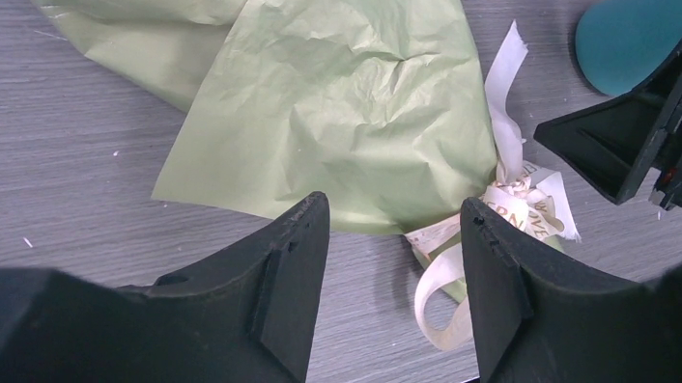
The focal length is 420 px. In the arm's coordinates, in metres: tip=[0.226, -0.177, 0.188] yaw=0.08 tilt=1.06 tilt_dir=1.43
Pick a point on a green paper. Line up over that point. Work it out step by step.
Green paper: pixel (290, 18)
Going straight down, the gripper lands at: (310, 209)
Gap right in the picture ≈ -0.032 m
Gap up in the picture ≈ 0.093 m
Picture right, in the arm's axes = (cos(yaw), sin(yaw)) = (cos(0.08), sin(0.08)) = (0.997, 0.080)
Picture up, in the arm's axes = (-sin(yaw), cos(yaw)) = (-0.080, 0.997)
Move = gap right × picture right + gap up × picture up = -0.032 × (0.997, 0.080) + 0.093 × (-0.080, 0.997) = (-0.039, 0.090) m
New position = tip + move = (0.226, -0.177) + (-0.039, 0.090) = (0.187, -0.087) m
Length of the move = √((-0.039)² + 0.090²) = 0.098 m
Lined up before the move (within 0.02 m)? 0.098 ≥ 0.02, so no
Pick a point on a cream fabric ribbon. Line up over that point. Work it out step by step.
Cream fabric ribbon: pixel (526, 197)
Going straight down, the gripper lands at: (310, 209)
Gap right in the picture ≈ 0.125 m
Gap up in the picture ≈ 0.008 m
Picture right, in the arm's axes = (cos(yaw), sin(yaw)) = (cos(0.08), sin(0.08)) = (0.997, 0.080)
Picture up, in the arm's axes = (-sin(yaw), cos(yaw)) = (-0.080, 0.997)
Move = gap right × picture right + gap up × picture up = 0.125 × (0.997, 0.080) + 0.008 × (-0.080, 0.997) = (0.124, 0.018) m
New position = tip + move = (0.226, -0.177) + (0.124, 0.018) = (0.350, -0.159) m
Length of the move = √(0.124² + 0.018²) = 0.125 m
Lined up before the move (within 0.02 m)? 0.125 ≥ 0.02, so no
